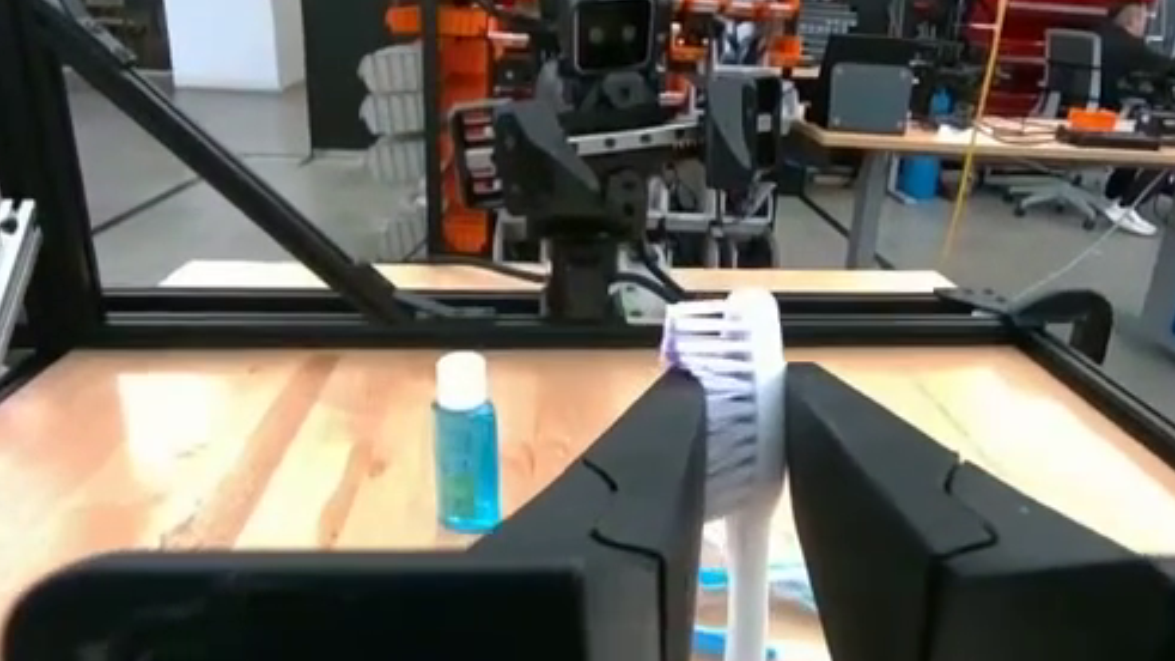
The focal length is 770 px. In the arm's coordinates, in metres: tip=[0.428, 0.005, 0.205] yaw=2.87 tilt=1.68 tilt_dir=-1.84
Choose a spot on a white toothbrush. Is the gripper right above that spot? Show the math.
White toothbrush: pixel (733, 381)
Going straight down, the gripper lands: below the picture
Offset right in the picture ≈ -0.003 m
Offset up in the picture ≈ -0.010 m (measured parallel to the ground, though from here the point appears above the landing spot)
Picture right, in the arm's axes = (cos(yaw), sin(yaw)) = (cos(2.87), sin(2.87)) = (-0.963, 0.268)
Picture up, in the arm's axes = (-sin(yaw), cos(yaw)) = (-0.268, -0.963)
Move = offset right × picture right + offset up × picture up = -0.003 × (-0.963, 0.268) + (-0.010) × (-0.268, -0.963) = (0.006, 0.009) m
New position = tip + move = (0.428, 0.005) + (0.006, 0.009) = (0.434, 0.014) m
Length of the move = √(0.006² + 0.009²) = 0.011 m
Lined up (within 0.02 m)? 0.011 < 0.02, so yes
